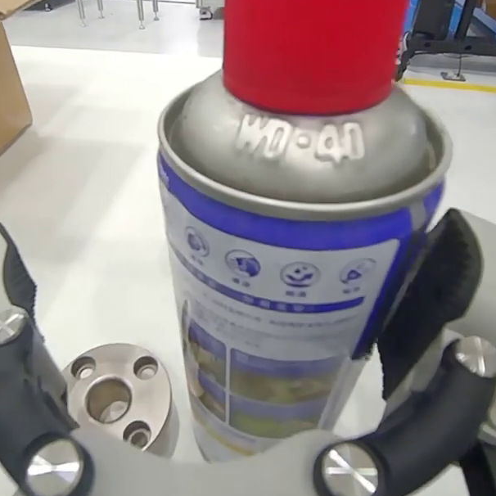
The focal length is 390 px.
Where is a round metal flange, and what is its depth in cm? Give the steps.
Position in the image: (119, 390)
Endpoints: (65, 367), (176, 412)
Size in the image = √((176 − 65)² + (412 − 367)²) = 120 px
Actual size ≈ 5.5 cm
Distance from the camera = focal length × actual size / size in the image = 390 × 5.5 / 120 = 17.9 cm
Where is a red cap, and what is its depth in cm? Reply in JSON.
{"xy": [316, 6], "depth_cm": 6.3}
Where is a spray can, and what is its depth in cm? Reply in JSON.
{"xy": [301, 172], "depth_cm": 7.0}
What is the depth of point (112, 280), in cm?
25.2
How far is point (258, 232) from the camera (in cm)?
7.1
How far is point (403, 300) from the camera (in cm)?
9.4
